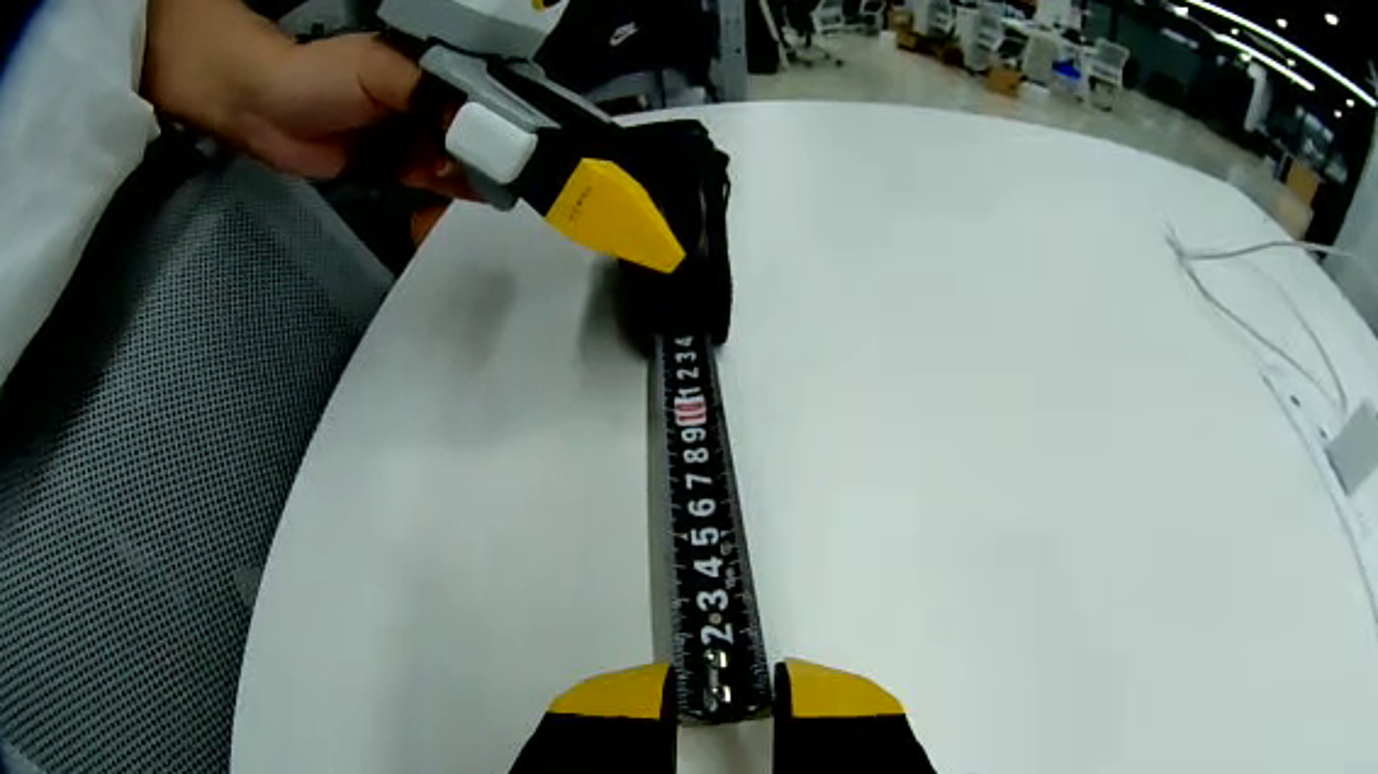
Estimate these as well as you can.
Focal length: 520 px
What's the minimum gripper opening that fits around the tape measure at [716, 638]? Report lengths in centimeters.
about 2.2 cm
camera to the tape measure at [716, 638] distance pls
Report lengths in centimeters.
about 11.3 cm
